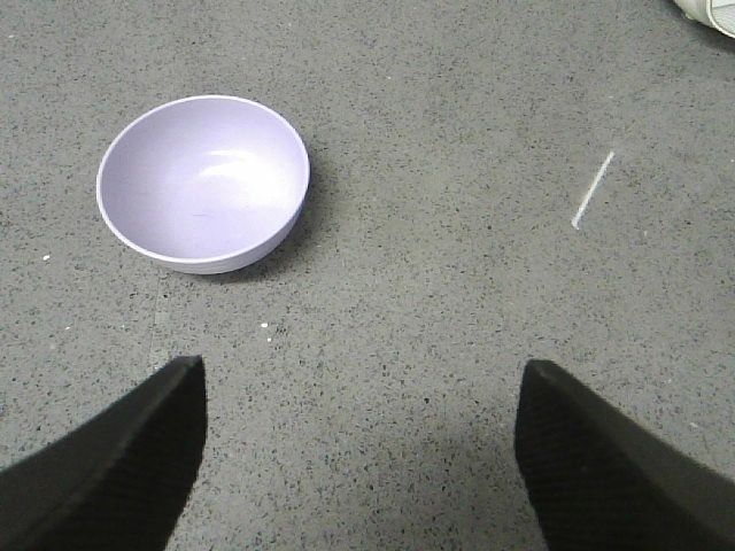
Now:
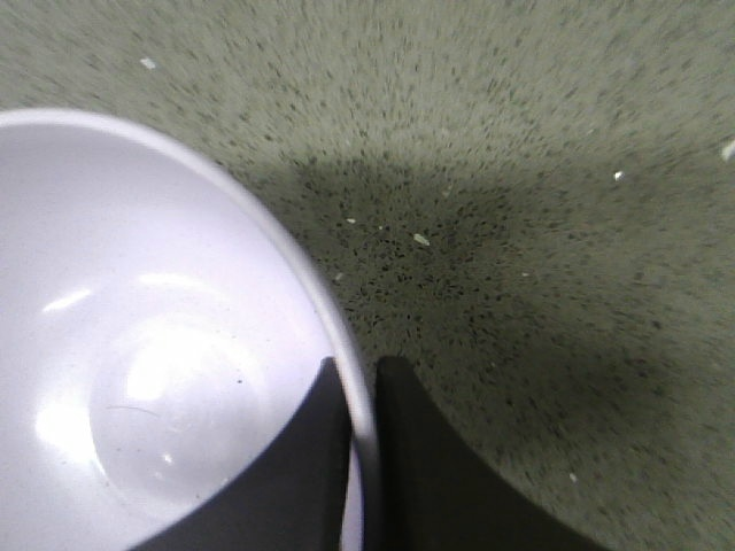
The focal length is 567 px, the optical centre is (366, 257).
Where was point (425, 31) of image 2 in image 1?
[327, 77]
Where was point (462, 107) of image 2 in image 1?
[347, 109]
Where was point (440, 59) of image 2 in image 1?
[335, 89]
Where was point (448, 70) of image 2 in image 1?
[339, 94]
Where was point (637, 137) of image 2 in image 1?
[437, 120]
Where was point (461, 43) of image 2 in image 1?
[345, 82]
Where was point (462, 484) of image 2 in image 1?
on the gripper
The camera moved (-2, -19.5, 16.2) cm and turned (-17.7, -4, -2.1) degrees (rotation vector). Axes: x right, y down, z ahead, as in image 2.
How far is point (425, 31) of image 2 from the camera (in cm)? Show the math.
In image 1: (327, 77)
Lens distortion: small
Corrected for the turn = (327, 77) rotated by (17.7, 4, 2.1) degrees = (375, -145)
Disparity in y = -145 - 31 = -176 px
Pixels from centre = -145 - 257 = -402 px
Depth = (focal length * move down - pixels from centre * move ahead) / disparity = (567 * (-19.5) - (-402) * 16.2) / (-176) = (-11056.5 - (-6512.4)) / (-176) = -4544.1 / (-176) = 25.8 cm
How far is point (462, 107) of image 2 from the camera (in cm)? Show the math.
In image 1: (347, 109)
Lens distortion: small
Corrected for the turn = (347, 109) rotated by (17.7, 4, 2.1) degrees = (397, -102)
Disparity in y = -102 - 107 = -209 px
Pixels from centre = -102 - 257 = -359 px
Depth = (focal length * move down - pixels from centre * move ahead) / disparity = (567 * (-19.5) - (-359) * 16.2) / (-209) = (-11056.5 - (-5815.8)) / (-209) = -5240.7 / (-209) = 25.1 cm
